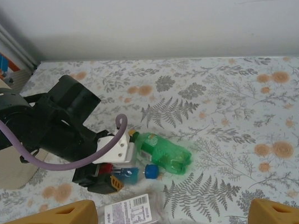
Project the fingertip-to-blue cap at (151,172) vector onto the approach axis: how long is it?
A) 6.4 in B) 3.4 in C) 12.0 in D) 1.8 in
C
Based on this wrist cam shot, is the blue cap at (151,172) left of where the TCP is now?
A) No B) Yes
B
